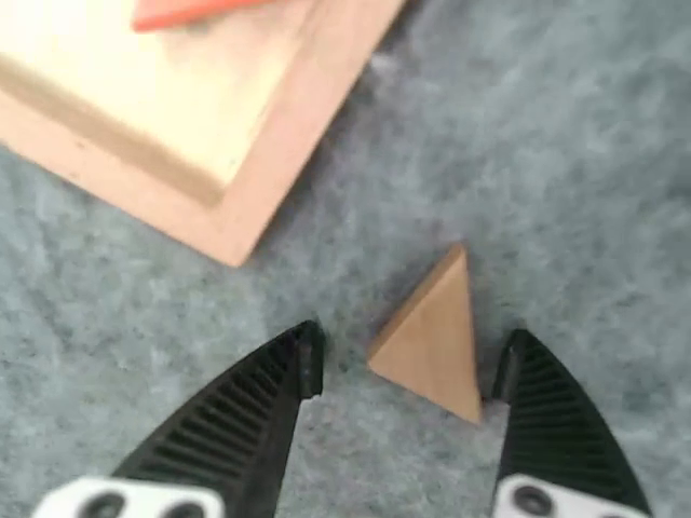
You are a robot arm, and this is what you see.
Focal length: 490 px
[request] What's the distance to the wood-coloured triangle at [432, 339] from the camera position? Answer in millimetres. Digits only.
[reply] 116
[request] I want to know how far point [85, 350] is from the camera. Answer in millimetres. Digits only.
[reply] 129
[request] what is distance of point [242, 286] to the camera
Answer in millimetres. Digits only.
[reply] 122
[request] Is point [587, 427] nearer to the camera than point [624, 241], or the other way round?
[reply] point [587, 427]
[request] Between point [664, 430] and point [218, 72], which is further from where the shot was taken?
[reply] point [664, 430]
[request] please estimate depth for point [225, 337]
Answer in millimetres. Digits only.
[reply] 129
